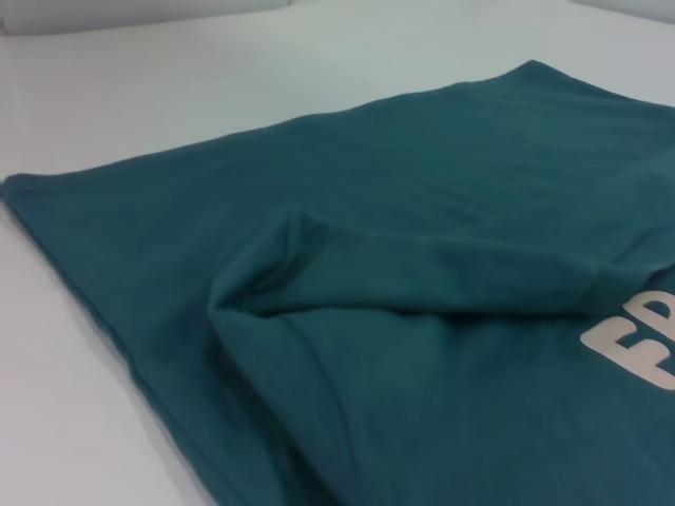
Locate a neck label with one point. No neck label in view, so I can't say.
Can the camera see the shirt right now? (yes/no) yes
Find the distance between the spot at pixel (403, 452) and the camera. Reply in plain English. The range from the camera to the spot at pixel (403, 452) is 0.244 meters.
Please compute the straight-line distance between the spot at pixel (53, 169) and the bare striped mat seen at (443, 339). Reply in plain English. The camera can't see the bare striped mat from here.
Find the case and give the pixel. I don't see any case in this image.
